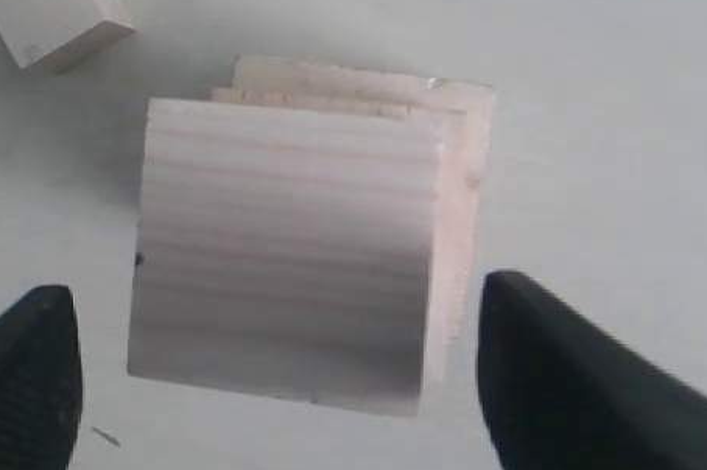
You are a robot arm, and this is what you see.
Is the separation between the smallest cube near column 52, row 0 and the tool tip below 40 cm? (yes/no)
Yes.
